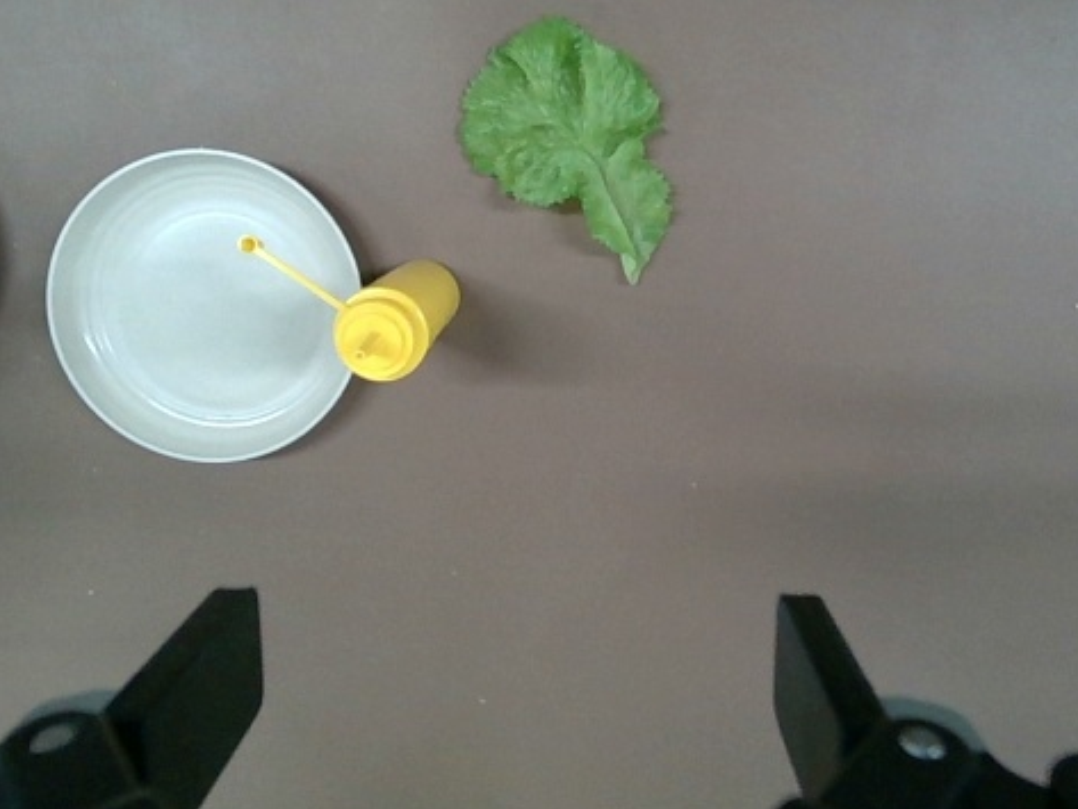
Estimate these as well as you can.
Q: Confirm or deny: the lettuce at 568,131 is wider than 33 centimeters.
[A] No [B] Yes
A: [A]
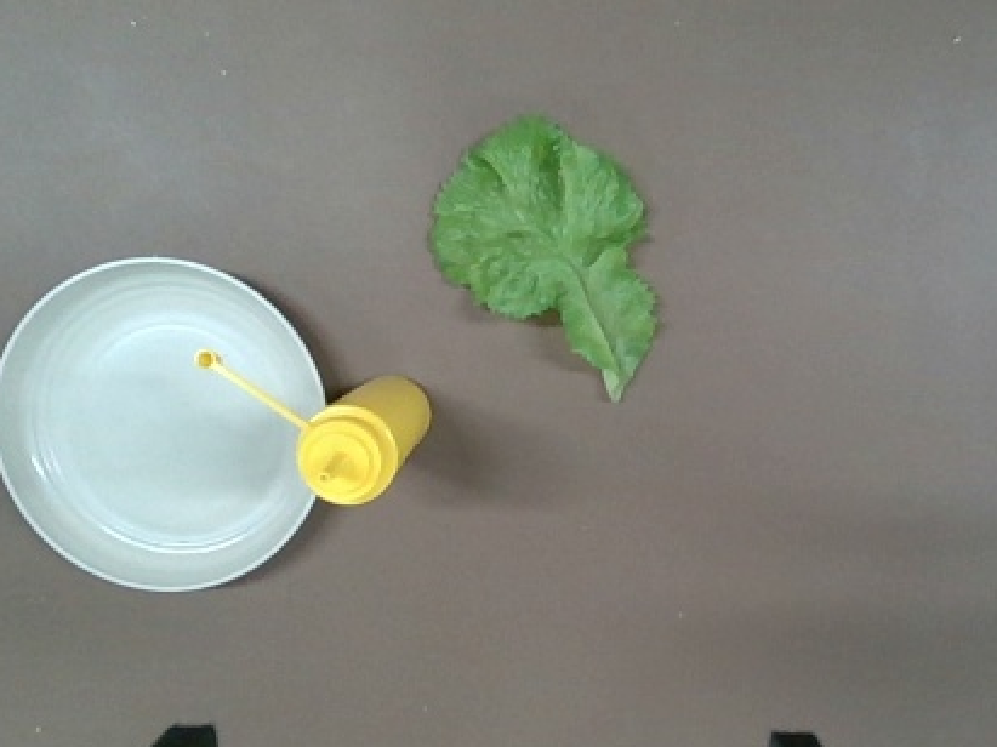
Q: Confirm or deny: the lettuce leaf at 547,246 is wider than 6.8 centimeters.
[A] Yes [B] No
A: [A]
